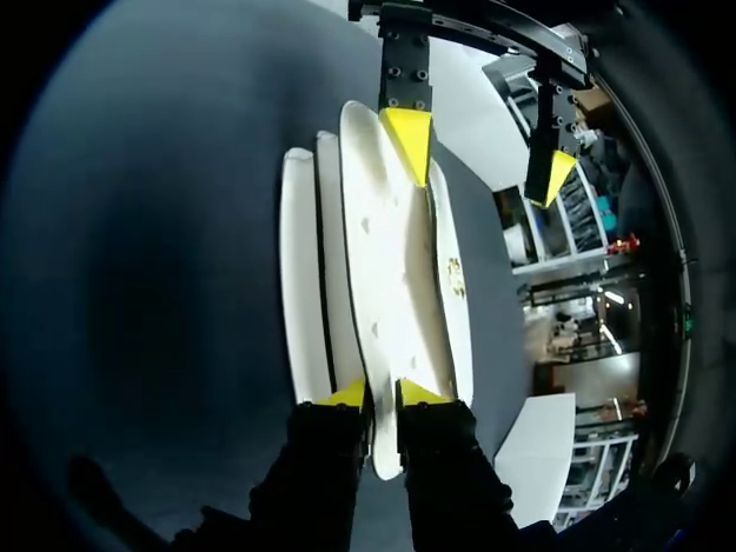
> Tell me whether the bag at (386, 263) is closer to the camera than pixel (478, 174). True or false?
True.
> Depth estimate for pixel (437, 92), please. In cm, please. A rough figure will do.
Close to 38 centimeters.
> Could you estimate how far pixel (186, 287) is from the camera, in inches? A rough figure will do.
About 4 inches from the camera.
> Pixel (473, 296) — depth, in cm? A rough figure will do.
Maybe 34 centimeters.
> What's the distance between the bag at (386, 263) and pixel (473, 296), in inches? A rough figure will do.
Around 10 inches, point to point.
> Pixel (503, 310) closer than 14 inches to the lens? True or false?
False.
